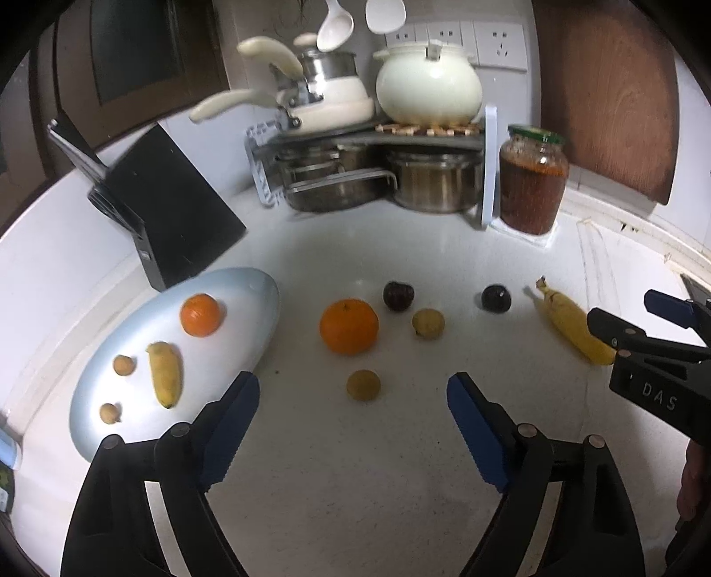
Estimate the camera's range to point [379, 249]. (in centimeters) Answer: around 34 centimeters
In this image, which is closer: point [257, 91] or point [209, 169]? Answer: point [257, 91]
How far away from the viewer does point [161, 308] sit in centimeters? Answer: around 29 centimeters
